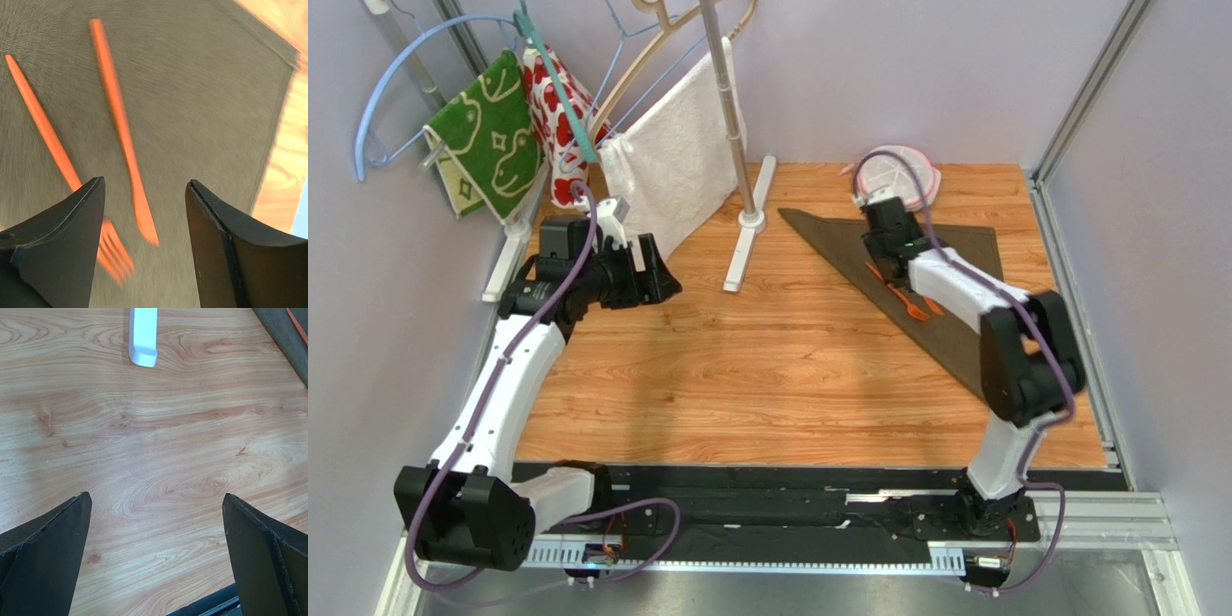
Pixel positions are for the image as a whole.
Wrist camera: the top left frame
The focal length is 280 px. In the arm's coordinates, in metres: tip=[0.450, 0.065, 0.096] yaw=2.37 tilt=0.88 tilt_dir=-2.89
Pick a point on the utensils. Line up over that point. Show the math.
Utensils: at (116, 122)
Where the gripper would land: (94, 161)
Gap right in the image: about 0.020 m
Gap up in the image: about 0.030 m
Image right, in the arm's axes = (cos(yaw), sin(yaw)) = (cos(2.37), sin(2.37)) = (-0.717, 0.697)
Image up, in the arm's axes = (-sin(yaw), cos(yaw)) = (-0.697, -0.717)
Move = gap right * image right + gap up * image up = 0.020 * (-0.717, 0.697) + 0.030 * (-0.697, -0.717) = (-0.035, -0.008) m
Goal = tip + move = (0.450, 0.065) + (-0.035, -0.008) = (0.415, 0.057) m
Distance to move = sqrt((-0.035)^2 + (-0.008)^2) = 0.036 m
Lined up before the move (within 0.02 m)? 0.036 >= 0.02, so no
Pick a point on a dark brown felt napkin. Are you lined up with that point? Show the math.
Dark brown felt napkin: at (209, 109)
Where the gripper would land: (94, 161)
Gap right in the image: about 0.118 m
Gap up in the image: about 0.039 m
Image right, in the arm's axes = (cos(yaw), sin(yaw)) = (cos(2.37), sin(2.37)) = (-0.717, 0.697)
Image up, in the arm's axes = (-sin(yaw), cos(yaw)) = (-0.697, -0.717)
Move = gap right * image right + gap up * image up = 0.118 * (-0.717, 0.697) + 0.039 * (-0.697, -0.717) = (-0.112, 0.054) m
Goal = tip + move = (0.450, 0.065) + (-0.112, 0.054) = (0.338, 0.119) m
Distance to move = sqrt((-0.112)^2 + 0.054^2) = 0.124 m
Lined up (within 0.02 m)? 0.124 >= 0.02, so no
